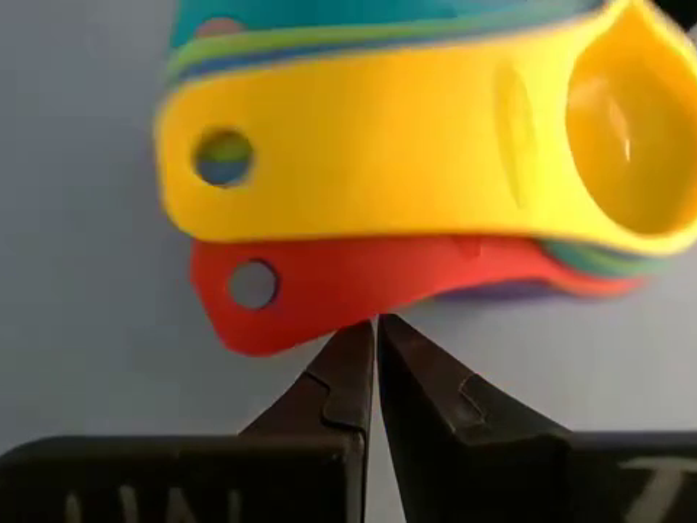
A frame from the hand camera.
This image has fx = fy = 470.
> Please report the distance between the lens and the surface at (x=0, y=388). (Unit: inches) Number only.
4.2
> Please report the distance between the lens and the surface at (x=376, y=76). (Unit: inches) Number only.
3.3
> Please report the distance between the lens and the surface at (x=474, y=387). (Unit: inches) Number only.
2.8
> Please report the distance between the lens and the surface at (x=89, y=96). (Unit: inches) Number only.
5.2
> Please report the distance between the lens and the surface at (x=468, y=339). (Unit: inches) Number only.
6.2
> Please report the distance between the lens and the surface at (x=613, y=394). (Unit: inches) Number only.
6.9
